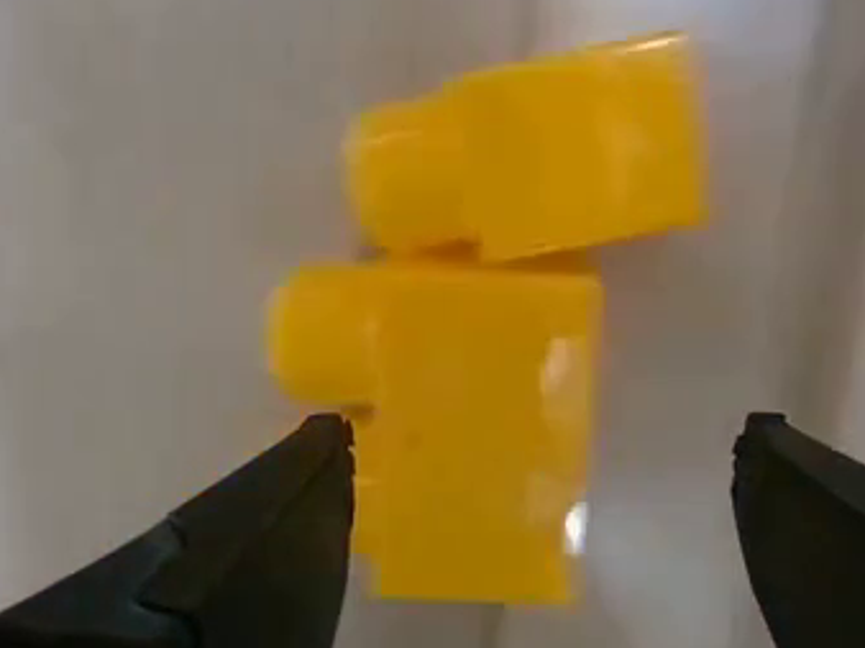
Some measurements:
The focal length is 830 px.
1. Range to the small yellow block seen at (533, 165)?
It's roughly 0.134 meters from the lens.
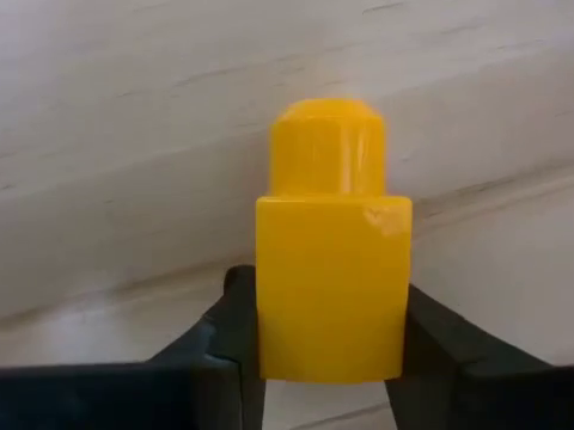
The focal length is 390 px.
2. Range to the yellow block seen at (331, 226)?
It's roughly 0.078 meters from the lens.
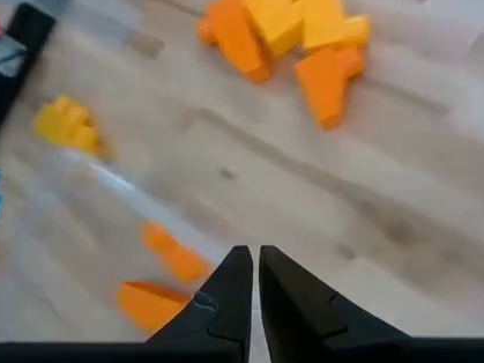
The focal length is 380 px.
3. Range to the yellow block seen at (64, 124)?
It's roughly 0.467 meters from the lens.
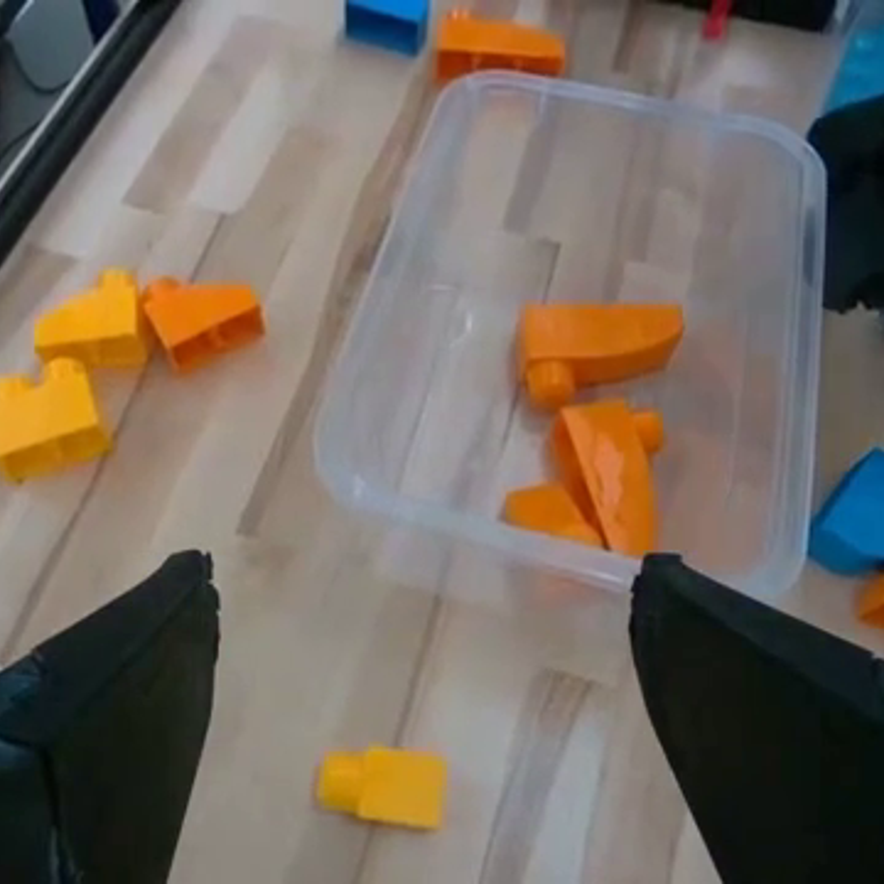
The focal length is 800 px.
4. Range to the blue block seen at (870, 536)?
It's roughly 0.410 meters from the lens.
